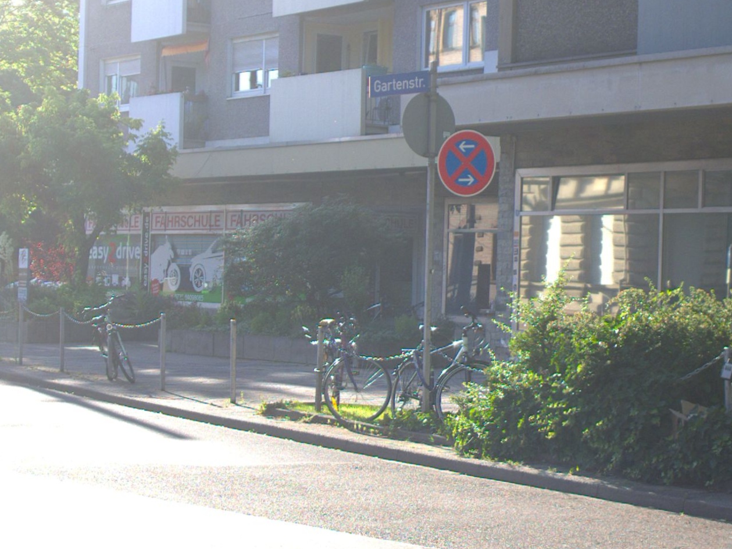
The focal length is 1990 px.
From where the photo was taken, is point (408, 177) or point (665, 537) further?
point (408, 177)

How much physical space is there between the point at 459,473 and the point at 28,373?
46.0 feet

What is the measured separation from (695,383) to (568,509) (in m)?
1.83

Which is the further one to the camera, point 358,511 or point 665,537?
point 358,511

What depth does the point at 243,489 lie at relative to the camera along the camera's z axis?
1412 cm

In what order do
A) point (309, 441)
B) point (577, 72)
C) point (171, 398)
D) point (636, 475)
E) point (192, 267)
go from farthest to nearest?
point (192, 267)
point (577, 72)
point (171, 398)
point (309, 441)
point (636, 475)

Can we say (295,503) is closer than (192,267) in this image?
Yes

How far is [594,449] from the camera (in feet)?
50.7

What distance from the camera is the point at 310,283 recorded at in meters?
33.1

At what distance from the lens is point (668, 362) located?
15.2m

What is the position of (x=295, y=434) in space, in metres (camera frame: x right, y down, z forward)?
(-0.69, 1.55, 19.44)

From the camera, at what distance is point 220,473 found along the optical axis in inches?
600

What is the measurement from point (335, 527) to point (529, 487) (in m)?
3.26

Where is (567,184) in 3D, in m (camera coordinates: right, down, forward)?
(2.80, -1.25, 27.92)

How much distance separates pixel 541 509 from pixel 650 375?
1.93 m

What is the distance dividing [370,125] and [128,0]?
13.4 m

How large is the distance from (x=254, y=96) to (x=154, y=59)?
5.48 m

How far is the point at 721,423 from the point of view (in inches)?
564

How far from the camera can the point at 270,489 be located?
559 inches

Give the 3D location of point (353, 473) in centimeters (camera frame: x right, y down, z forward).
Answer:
(-10, 155, 1563)

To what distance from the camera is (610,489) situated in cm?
1456

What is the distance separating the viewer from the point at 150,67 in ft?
166

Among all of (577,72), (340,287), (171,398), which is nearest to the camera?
(171,398)
